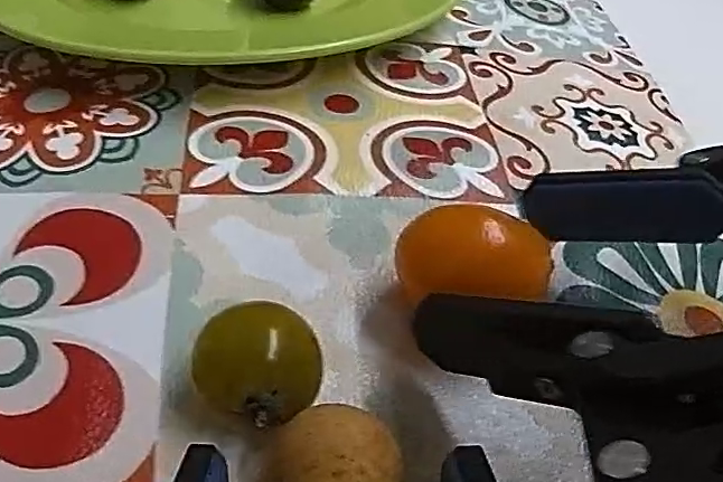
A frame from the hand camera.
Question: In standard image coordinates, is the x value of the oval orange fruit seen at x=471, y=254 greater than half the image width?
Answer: Yes

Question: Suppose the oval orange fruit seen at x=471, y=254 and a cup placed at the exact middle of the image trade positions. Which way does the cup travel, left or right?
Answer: Right

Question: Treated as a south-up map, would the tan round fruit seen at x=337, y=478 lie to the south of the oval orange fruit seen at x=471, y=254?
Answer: No

